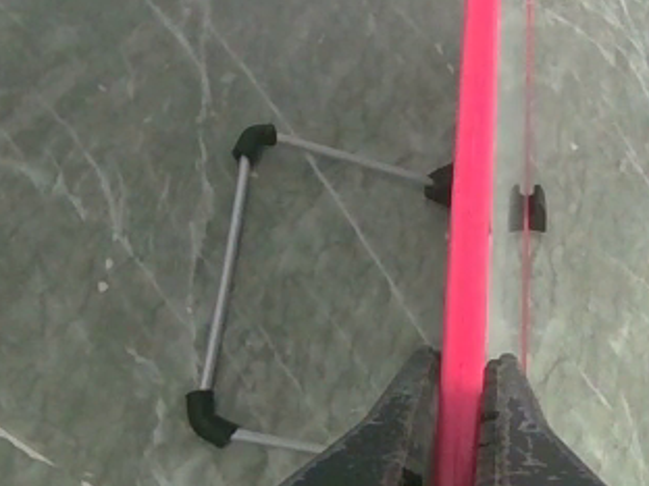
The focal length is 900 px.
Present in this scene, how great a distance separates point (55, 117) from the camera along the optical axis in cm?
41.2

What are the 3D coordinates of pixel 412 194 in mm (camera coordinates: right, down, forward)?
(49, -26, 481)

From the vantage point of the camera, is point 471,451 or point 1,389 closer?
point 471,451

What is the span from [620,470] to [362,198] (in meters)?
0.20

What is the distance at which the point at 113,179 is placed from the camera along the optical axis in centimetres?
41.1

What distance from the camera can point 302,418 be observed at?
39.8 cm

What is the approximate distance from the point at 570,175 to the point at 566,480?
0.48 meters

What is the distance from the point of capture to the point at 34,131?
40.5 cm

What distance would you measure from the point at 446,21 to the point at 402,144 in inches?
4.20

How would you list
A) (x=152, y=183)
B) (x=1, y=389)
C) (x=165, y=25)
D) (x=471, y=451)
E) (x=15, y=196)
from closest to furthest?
(x=471, y=451) < (x=1, y=389) < (x=15, y=196) < (x=152, y=183) < (x=165, y=25)

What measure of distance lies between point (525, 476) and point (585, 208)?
0.47 metres

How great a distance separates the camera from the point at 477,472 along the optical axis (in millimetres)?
99

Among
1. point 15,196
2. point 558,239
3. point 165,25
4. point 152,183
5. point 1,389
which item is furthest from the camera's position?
point 558,239

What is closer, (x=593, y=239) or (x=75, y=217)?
(x=75, y=217)

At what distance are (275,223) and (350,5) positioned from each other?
0.515ft

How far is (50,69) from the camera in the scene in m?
0.42

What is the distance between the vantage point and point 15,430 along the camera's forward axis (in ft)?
1.15

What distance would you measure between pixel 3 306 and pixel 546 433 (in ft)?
0.99

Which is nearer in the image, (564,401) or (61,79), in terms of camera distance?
(61,79)

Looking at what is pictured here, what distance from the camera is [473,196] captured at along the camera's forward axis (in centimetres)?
13.6

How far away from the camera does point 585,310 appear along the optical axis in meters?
0.50

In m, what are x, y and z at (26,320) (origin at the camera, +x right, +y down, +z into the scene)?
(-0.110, 0.030, 0.369)

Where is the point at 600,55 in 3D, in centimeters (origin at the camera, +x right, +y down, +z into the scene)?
(19.5, -13.4, 61.5)
